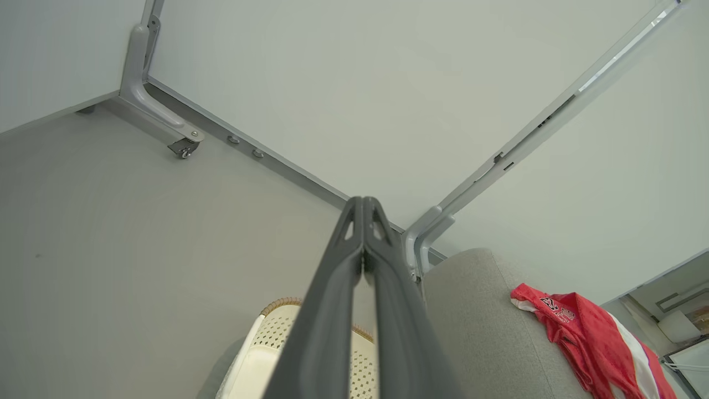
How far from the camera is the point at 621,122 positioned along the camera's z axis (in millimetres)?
738

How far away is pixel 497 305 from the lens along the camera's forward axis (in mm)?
564

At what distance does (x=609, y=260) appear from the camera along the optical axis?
1.038 metres

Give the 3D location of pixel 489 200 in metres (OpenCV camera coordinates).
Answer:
(0.457, 0.034, 0.911)

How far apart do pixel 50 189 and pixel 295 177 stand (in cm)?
59.8

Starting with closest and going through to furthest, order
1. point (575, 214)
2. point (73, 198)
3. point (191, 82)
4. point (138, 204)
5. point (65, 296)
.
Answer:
1. point (65, 296)
2. point (73, 198)
3. point (138, 204)
4. point (191, 82)
5. point (575, 214)

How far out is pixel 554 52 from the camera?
65.7 cm

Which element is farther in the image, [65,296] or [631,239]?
[631,239]

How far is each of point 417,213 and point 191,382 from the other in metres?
0.758

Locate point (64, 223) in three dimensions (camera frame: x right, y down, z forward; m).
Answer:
(-0.520, 0.059, 0.462)

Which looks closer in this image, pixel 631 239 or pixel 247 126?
pixel 247 126

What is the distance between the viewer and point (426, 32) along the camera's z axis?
650mm

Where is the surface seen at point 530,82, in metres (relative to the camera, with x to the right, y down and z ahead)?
(0.463, -0.284, 0.701)

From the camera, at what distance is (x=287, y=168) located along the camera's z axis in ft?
3.162

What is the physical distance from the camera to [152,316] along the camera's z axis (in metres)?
0.454

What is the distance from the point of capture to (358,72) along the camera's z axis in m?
0.708

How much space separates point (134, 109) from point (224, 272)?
18.25 inches

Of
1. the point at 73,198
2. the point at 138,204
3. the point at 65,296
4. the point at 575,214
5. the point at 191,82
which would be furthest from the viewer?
the point at 575,214

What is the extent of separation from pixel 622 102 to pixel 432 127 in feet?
1.702

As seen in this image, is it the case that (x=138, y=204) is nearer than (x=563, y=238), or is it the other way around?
(x=138, y=204)

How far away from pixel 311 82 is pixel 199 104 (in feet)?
1.099

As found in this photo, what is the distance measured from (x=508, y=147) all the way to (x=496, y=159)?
0.161ft

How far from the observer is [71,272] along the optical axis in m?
0.424
